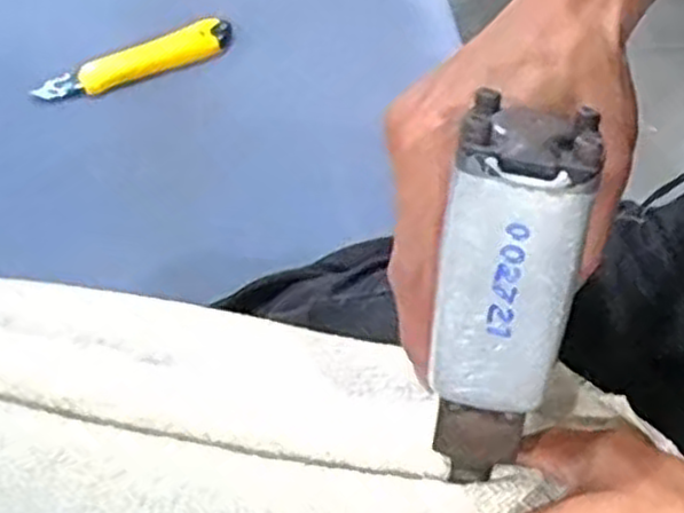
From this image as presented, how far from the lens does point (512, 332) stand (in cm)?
25.1

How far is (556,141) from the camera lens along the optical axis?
0.765 ft

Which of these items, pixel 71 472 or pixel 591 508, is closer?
pixel 591 508

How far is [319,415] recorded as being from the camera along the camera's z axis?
1.110 feet

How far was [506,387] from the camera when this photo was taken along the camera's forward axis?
0.857 feet

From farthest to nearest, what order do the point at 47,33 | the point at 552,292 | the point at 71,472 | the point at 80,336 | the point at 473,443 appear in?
the point at 47,33
the point at 80,336
the point at 71,472
the point at 473,443
the point at 552,292

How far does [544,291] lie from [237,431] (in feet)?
0.454

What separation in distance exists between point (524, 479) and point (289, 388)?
102 millimetres

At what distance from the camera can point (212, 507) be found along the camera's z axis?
1.037ft

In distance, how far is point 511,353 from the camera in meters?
0.254

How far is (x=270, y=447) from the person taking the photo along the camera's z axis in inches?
12.60

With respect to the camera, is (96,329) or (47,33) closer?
(96,329)

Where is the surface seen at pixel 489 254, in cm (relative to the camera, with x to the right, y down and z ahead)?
(4.3, 0.0, 24.2)

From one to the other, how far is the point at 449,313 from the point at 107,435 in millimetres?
141

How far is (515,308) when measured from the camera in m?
0.247

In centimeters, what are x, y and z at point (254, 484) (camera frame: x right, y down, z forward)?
(-2.8, 8.1, 31.2)

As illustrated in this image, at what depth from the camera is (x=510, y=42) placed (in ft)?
0.955

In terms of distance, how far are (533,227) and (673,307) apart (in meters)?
0.225

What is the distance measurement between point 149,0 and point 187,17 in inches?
1.57

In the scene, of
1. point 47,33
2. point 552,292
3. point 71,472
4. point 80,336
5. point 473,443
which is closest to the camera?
point 552,292

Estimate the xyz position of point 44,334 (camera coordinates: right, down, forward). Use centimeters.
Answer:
(-10.8, 3.1, 35.9)

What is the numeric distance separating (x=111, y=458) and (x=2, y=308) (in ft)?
0.265

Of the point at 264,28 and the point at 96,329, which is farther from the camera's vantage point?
the point at 264,28
